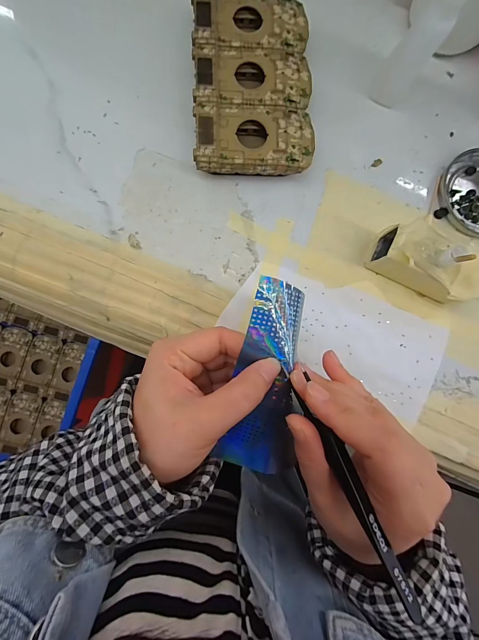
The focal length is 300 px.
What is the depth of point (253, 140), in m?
0.236
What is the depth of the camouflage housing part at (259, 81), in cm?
25.4
